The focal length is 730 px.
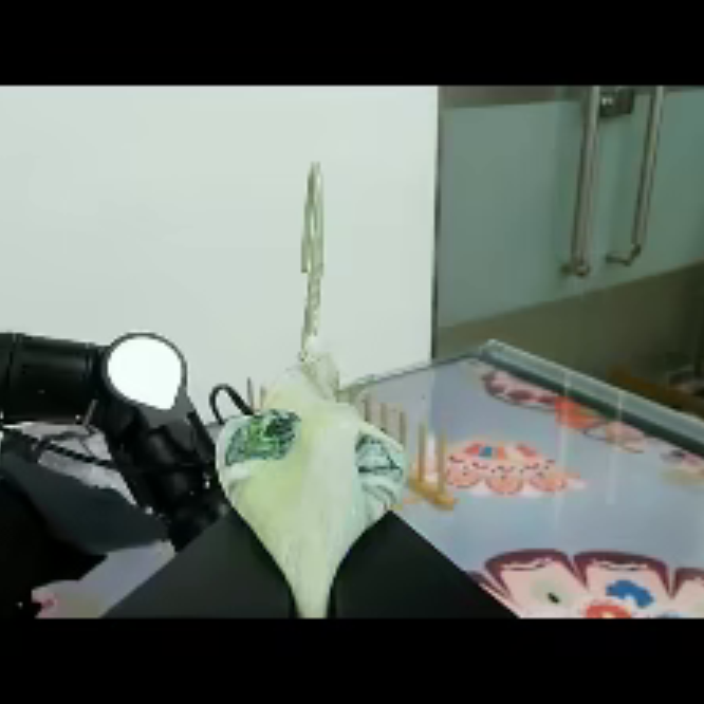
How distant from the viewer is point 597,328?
2356 millimetres

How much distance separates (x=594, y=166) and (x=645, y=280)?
0.508 meters

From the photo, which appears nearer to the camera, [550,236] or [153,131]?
[153,131]

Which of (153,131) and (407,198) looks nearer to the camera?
(153,131)

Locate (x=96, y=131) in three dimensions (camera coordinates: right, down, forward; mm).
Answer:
(-370, -320, 1053)

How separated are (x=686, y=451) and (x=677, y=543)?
23.9 cm

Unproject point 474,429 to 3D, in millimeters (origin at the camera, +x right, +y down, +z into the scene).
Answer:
(187, 120, 1130)

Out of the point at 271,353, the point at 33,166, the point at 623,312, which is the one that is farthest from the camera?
the point at 623,312

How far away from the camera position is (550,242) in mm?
2117

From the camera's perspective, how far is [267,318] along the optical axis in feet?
4.312

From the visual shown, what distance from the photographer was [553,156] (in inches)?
79.33

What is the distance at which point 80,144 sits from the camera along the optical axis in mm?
1046

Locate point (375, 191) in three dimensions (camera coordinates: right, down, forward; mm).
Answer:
(43, -297, 1375)

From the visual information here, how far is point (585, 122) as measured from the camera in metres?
2.033

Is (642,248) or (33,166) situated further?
(642,248)

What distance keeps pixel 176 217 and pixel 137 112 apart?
0.165 metres

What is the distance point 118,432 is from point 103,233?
628 millimetres

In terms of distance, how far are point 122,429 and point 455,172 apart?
56.72 inches

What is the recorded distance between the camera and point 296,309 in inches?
53.00

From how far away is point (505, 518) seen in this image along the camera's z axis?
0.901 m

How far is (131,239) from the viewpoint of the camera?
3.710ft

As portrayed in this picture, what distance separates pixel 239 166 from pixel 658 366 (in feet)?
6.275

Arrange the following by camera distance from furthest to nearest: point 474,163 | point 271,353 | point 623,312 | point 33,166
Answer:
point 623,312 > point 474,163 > point 271,353 > point 33,166
